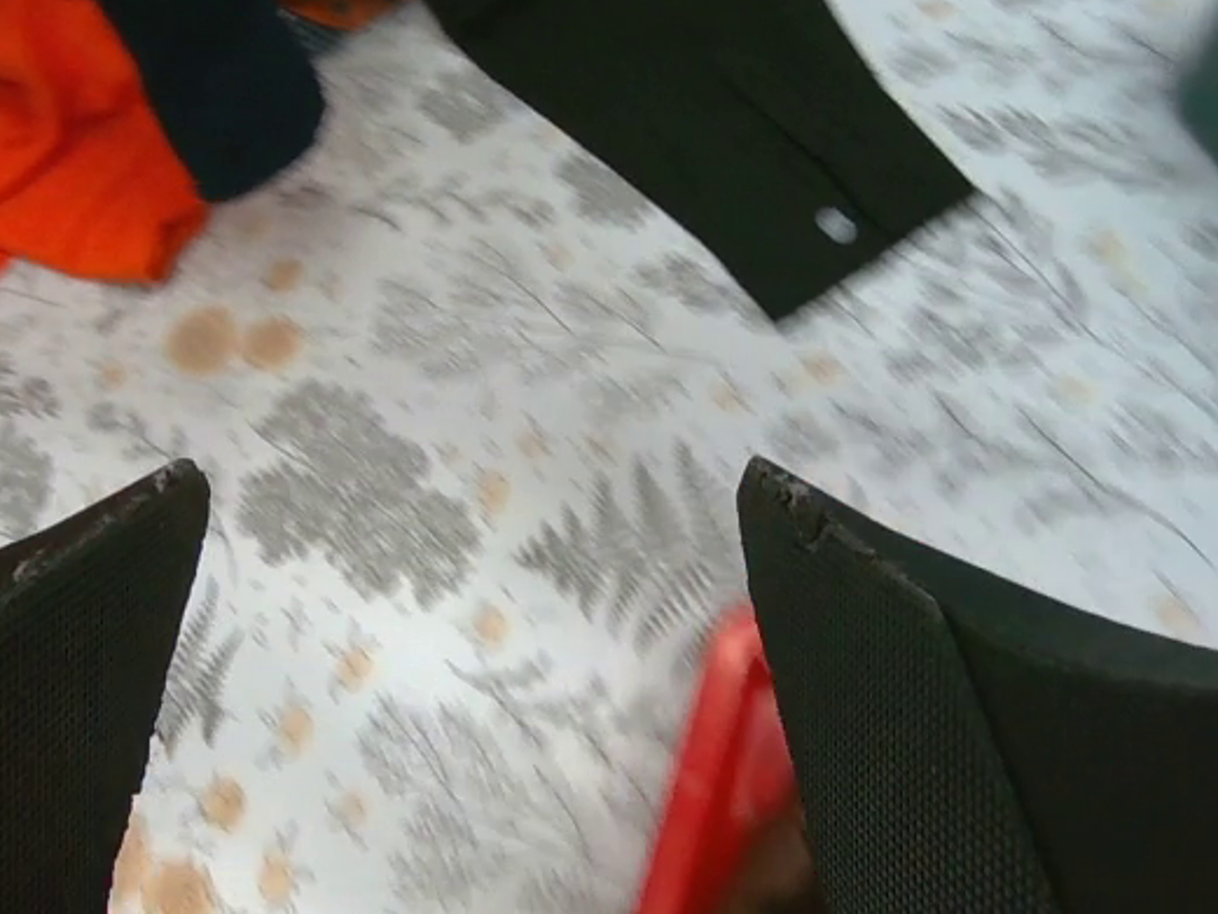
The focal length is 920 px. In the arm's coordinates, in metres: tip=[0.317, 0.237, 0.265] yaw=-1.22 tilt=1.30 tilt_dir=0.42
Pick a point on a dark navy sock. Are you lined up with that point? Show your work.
Dark navy sock: at (176, 3)
Where the gripper would land if lowered vertically: (619, 657)
Error right in the picture ~ -0.126 m
Error up in the picture ~ 0.203 m
Picture right, in the arm's axes = (cos(yaw), sin(yaw)) = (cos(-1.22), sin(-1.22)) = (0.344, -0.939)
Picture up, in the arm's axes = (-sin(yaw), cos(yaw)) = (0.939, 0.344)
Move = error right * picture right + error up * picture up = -0.126 * (0.344, -0.939) + 0.203 * (0.939, 0.344) = (0.147, 0.188) m
Goal = tip + move = (0.317, 0.237) + (0.147, 0.188) = (0.464, 0.425) m
Length of the move = sqrt(0.147**2 + 0.188**2) = 0.239 m
Lined up (within 0.02 m)? 0.239 >= 0.02, so no
